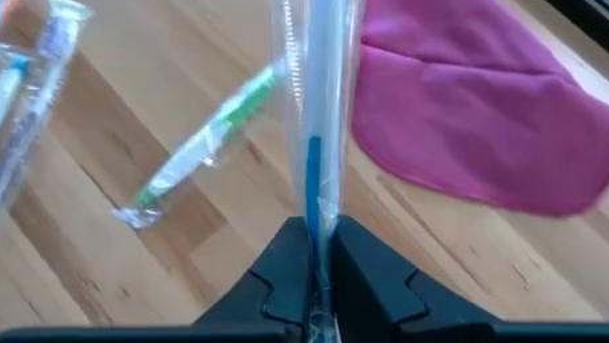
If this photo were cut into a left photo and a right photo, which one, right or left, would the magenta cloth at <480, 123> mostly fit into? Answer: Right
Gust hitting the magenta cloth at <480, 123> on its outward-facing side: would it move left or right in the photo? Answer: Left
